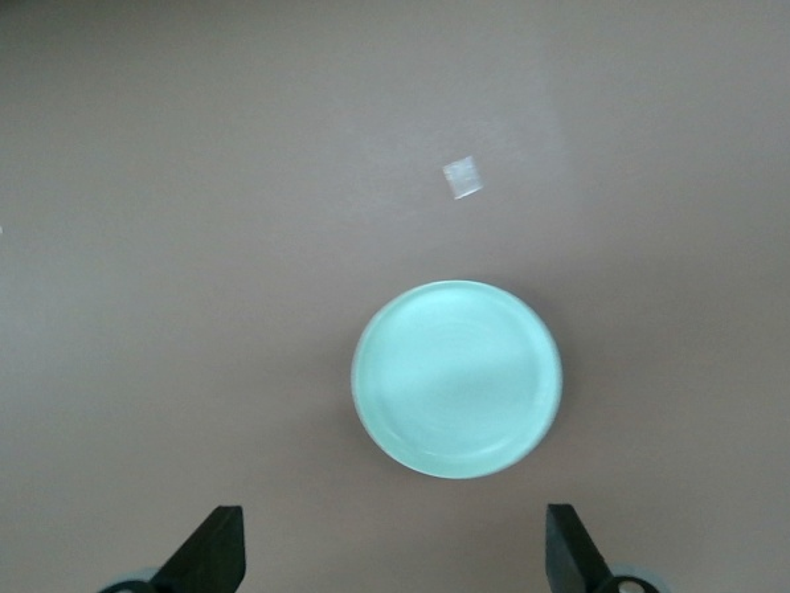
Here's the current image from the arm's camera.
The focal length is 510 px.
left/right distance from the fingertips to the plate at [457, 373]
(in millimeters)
37 mm to the right, roughly.
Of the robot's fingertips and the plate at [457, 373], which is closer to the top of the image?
The plate at [457, 373] is closer to the top edge than the robot's fingertips.
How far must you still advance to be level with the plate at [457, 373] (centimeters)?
The plate at [457, 373]: 31.6 cm.
